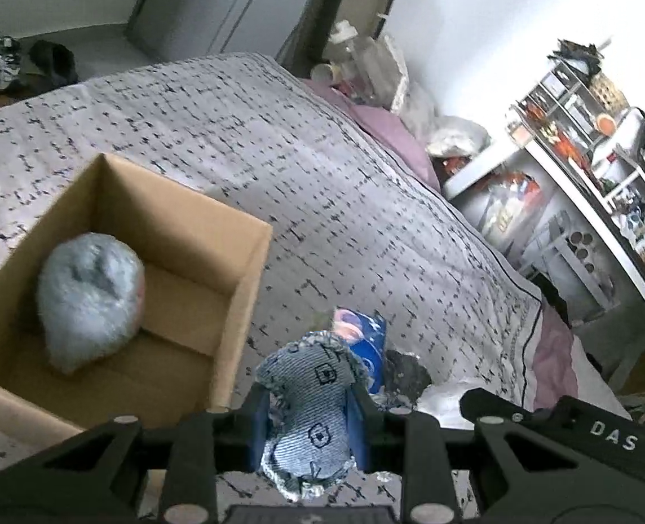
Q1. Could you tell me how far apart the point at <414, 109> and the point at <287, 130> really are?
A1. 437 mm

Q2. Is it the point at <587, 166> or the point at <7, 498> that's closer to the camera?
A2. the point at <7, 498>

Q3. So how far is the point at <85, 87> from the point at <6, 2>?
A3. 1008 mm

